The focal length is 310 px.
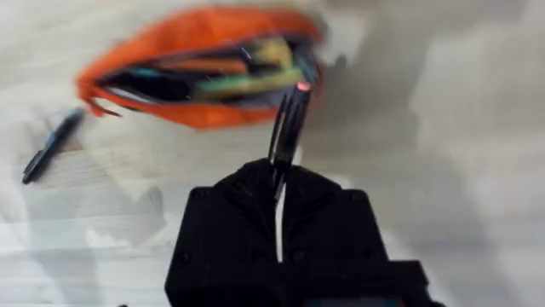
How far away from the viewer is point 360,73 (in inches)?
11.81

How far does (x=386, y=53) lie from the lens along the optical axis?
290mm

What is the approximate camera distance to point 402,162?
1.038 ft

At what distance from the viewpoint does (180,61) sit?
0.28 meters

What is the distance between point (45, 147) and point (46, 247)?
156mm

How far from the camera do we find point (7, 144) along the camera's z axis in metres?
0.41

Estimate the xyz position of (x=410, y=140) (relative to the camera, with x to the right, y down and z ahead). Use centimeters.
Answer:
(13.3, -0.9, 30.9)

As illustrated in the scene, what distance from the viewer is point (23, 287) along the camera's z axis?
0.47 meters

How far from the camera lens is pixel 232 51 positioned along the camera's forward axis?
280 mm

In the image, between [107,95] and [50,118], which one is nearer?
[107,95]

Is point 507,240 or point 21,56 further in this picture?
point 21,56

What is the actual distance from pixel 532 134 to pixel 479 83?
0.07 m

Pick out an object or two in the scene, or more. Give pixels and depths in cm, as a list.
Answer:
- open bag [200,77]: 28.5 cm

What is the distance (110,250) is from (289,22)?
15.11 inches

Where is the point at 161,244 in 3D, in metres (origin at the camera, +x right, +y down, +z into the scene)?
(-0.149, 0.124, 0.404)

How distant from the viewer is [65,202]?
41.7 centimetres

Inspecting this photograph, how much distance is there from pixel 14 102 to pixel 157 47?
28.4 cm

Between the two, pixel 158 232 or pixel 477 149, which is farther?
pixel 158 232
